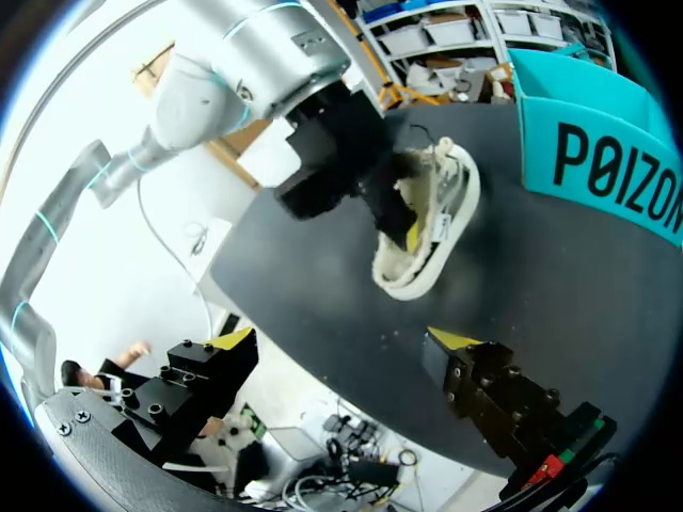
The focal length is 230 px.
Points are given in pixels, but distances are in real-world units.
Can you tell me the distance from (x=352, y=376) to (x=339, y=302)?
0.371 ft

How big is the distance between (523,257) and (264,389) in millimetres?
1517

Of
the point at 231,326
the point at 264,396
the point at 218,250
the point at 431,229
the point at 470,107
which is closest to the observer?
the point at 431,229

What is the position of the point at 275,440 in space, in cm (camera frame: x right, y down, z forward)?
(-26.7, 77.7, 66.4)

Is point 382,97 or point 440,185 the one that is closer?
point 440,185

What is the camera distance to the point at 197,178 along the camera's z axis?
48.21 inches

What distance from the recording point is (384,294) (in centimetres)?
30.2

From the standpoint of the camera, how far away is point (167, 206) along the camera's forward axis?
1120mm

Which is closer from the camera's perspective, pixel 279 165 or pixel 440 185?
pixel 440 185

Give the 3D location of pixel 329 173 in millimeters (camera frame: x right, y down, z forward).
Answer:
(-8, -57, 157)

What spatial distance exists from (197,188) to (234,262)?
1031mm

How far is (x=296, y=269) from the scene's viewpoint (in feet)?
1.397

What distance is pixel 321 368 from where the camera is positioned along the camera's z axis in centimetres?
29.0

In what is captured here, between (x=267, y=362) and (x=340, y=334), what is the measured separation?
1.270m

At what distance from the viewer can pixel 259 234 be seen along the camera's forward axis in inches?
22.85

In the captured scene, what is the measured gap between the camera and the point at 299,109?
14.5cm

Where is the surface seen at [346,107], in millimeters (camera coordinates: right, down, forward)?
(4, -111, 147)

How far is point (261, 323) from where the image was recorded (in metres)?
0.402

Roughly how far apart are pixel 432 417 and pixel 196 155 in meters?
1.658

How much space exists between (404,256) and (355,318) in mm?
111

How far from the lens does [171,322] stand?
1273mm

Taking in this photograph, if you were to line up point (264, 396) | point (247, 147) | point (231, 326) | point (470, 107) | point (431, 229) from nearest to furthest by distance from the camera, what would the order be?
1. point (431, 229)
2. point (470, 107)
3. point (264, 396)
4. point (247, 147)
5. point (231, 326)

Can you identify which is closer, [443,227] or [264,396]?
[443,227]
